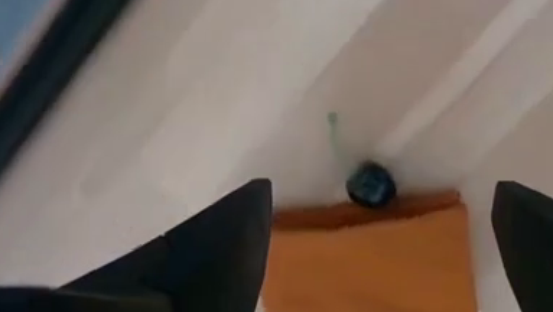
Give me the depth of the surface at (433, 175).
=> 0.26 m
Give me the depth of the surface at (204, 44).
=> 0.26 m
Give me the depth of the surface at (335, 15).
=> 0.25 m
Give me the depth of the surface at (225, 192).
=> 0.28 m
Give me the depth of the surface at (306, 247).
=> 0.26 m
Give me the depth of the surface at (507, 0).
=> 0.23 m
